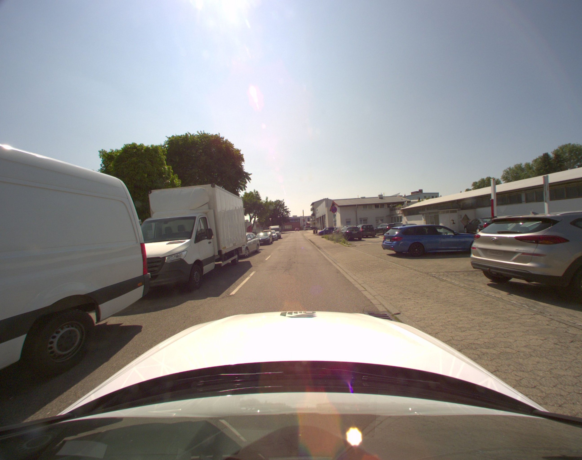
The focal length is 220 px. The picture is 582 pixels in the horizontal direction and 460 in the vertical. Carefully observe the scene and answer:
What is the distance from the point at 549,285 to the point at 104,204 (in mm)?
8195

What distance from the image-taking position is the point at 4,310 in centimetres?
207

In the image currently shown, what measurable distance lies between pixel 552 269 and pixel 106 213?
24.7ft

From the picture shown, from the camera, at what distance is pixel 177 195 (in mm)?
7273

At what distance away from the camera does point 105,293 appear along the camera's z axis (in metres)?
3.11

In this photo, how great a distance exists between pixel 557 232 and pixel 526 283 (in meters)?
1.83

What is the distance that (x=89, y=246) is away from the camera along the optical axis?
3.03 meters

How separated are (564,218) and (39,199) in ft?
26.6

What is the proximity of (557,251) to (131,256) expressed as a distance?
741cm

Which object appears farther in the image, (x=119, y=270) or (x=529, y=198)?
(x=529, y=198)

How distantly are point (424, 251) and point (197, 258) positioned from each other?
9419 mm

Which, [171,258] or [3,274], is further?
[171,258]

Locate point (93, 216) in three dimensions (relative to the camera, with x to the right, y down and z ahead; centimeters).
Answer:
(-293, -17, 316)

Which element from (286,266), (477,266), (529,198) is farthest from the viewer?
(529,198)

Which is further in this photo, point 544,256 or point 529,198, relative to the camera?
point 529,198

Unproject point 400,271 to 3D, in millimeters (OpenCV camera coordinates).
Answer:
(3353, 1334, 6910)

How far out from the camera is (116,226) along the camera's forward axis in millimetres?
3565

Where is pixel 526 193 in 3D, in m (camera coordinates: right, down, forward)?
(18.47, -2.78, 17.37)

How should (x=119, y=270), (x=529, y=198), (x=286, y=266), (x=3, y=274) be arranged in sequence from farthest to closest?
(x=529, y=198) > (x=286, y=266) > (x=119, y=270) > (x=3, y=274)

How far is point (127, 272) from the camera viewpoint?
142 inches

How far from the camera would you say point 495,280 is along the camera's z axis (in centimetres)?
544

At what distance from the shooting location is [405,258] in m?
9.52

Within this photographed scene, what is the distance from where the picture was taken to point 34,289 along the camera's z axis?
7.59ft
